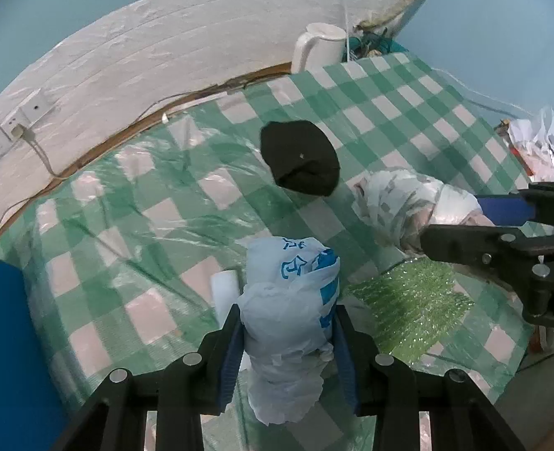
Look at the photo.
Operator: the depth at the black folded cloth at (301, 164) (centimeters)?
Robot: Maybe 18cm.
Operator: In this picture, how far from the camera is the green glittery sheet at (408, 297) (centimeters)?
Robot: 18cm or so.
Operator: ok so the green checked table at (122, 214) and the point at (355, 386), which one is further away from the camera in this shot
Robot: The green checked table at (122, 214) is further away.
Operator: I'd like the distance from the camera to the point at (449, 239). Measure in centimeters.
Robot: About 10cm from the camera.
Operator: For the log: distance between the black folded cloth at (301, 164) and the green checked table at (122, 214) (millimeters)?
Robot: They're about 154mm apart.
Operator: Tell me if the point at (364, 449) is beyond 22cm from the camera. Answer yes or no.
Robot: no
